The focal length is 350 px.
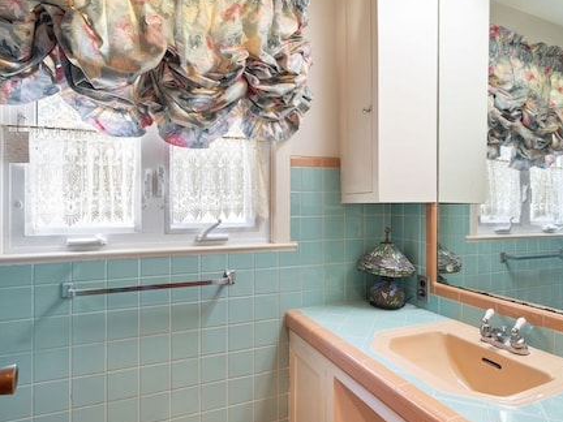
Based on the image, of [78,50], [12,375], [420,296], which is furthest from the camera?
[420,296]

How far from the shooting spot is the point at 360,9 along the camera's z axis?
1.54 metres

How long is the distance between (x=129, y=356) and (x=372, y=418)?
0.97m

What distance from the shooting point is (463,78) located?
1473mm

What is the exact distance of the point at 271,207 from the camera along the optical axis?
1654 mm

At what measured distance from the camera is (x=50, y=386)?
4.31 feet

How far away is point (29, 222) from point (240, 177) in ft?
2.73

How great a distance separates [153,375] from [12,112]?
1139 mm

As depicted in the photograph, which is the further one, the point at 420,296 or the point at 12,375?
the point at 420,296

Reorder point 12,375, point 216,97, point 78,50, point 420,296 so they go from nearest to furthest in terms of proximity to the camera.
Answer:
point 12,375
point 78,50
point 216,97
point 420,296

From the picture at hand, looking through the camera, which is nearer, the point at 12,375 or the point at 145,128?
the point at 12,375

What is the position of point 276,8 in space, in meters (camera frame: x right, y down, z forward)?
(-0.02, -0.84, 1.47)

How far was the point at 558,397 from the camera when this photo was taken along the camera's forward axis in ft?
2.77

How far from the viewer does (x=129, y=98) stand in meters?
1.30

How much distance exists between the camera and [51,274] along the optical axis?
4.33 ft

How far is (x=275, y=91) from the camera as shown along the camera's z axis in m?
1.45

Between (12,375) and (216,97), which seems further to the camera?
(216,97)

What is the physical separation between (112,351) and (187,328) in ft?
0.94

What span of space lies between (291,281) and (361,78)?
38.1 inches

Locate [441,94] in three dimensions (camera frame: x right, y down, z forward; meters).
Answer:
(0.70, -0.51, 1.53)

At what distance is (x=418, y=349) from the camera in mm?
1322

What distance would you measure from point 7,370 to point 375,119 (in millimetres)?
1373

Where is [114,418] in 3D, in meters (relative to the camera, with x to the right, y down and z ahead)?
(-0.66, 0.82, 1.39)
